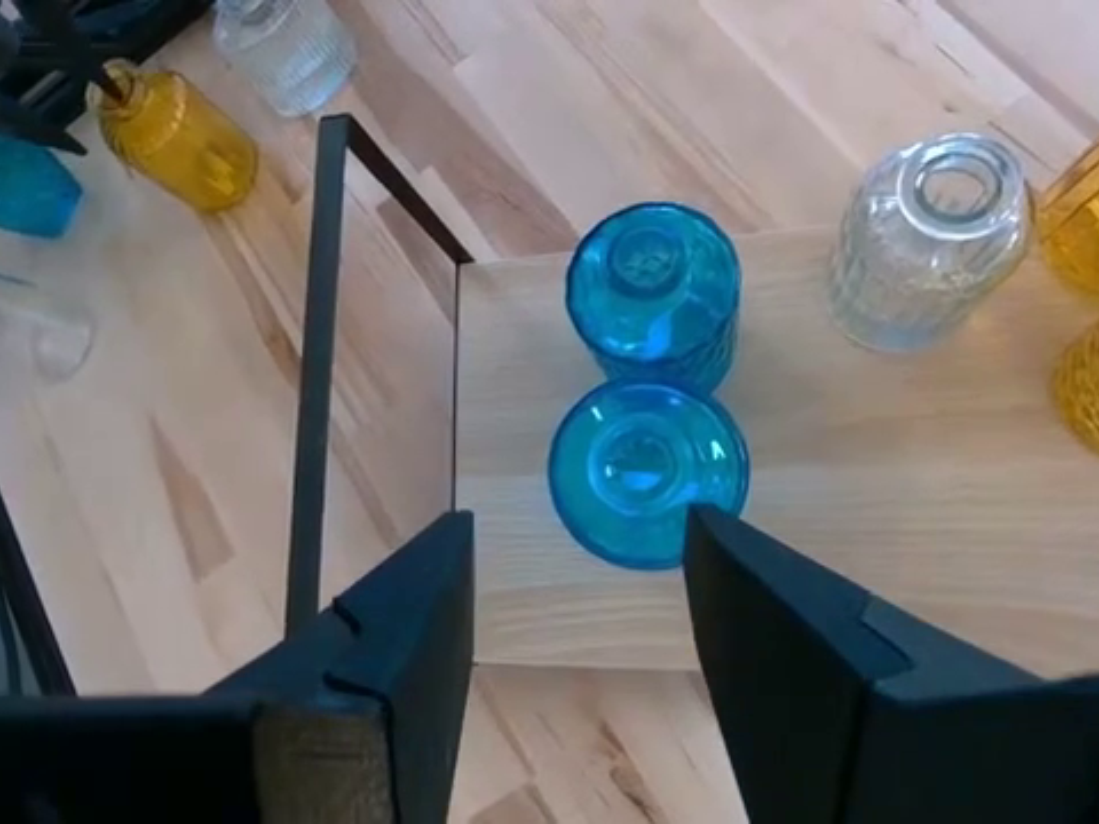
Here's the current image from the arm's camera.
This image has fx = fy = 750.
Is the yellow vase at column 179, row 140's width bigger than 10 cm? No
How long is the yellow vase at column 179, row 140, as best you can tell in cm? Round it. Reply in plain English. A ruler laid along the yellow vase at column 179, row 140 would read about 9 cm.
